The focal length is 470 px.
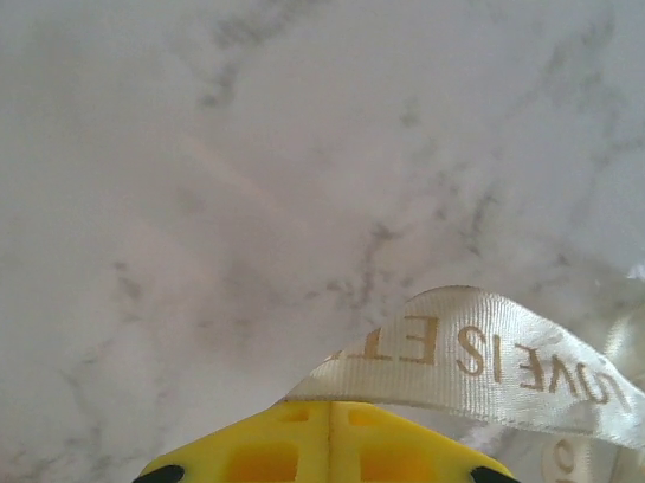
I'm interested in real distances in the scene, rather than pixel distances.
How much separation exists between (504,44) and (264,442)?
0.398 feet

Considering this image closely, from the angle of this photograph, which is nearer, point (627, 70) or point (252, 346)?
point (627, 70)

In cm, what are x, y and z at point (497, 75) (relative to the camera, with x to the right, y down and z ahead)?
(5.0, -4.8, 13.3)

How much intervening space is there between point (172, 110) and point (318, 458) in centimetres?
12.0

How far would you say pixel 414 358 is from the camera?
0.281ft

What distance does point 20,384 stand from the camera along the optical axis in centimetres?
18.5

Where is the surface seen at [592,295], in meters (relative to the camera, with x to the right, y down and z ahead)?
(0.084, 0.017, 0.144)

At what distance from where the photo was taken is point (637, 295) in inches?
5.58

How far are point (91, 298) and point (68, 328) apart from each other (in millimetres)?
17

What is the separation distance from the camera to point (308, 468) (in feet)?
0.212

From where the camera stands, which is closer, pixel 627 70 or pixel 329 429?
pixel 329 429

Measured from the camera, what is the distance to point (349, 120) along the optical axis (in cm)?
14.2

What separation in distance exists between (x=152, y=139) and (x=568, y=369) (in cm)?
13.5

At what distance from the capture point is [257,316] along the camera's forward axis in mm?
162

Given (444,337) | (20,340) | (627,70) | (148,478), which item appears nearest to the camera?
(148,478)

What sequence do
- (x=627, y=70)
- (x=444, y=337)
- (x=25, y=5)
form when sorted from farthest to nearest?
(x=25, y=5)
(x=627, y=70)
(x=444, y=337)

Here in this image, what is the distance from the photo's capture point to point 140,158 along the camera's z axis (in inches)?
6.09

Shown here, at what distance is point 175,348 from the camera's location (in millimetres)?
170

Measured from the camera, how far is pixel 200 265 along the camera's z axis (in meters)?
0.161

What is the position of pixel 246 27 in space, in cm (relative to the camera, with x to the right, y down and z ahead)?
(-2.3, -6.4, 14.0)

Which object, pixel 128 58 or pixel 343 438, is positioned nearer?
pixel 343 438

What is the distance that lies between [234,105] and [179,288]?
0.066 meters

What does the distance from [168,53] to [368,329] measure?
0.360ft
